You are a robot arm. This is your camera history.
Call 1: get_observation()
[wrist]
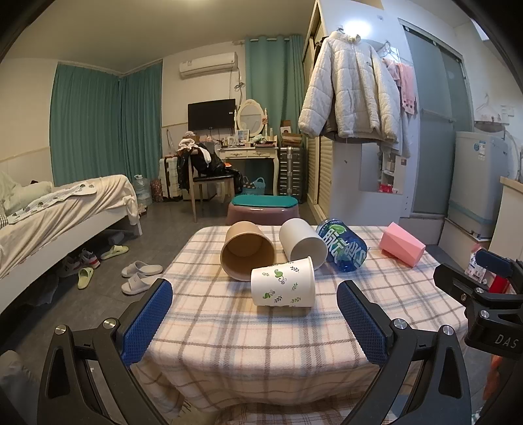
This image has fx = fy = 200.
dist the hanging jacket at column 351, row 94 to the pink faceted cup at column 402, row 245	982 millimetres
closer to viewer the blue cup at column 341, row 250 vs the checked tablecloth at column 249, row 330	The checked tablecloth
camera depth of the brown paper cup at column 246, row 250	385 millimetres
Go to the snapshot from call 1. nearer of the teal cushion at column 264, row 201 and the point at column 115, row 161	The teal cushion at column 264, row 201
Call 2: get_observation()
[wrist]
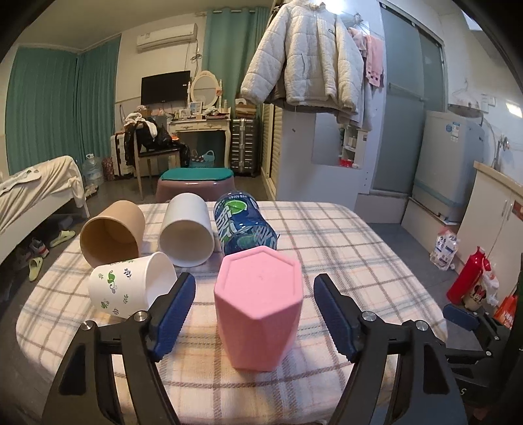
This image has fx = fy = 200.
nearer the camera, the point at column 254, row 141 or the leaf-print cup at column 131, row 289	The leaf-print cup at column 131, row 289
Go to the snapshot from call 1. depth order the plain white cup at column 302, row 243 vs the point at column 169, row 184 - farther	The point at column 169, row 184
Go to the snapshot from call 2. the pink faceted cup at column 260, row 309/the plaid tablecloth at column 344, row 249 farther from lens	The plaid tablecloth
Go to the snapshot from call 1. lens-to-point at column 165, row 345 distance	198 millimetres
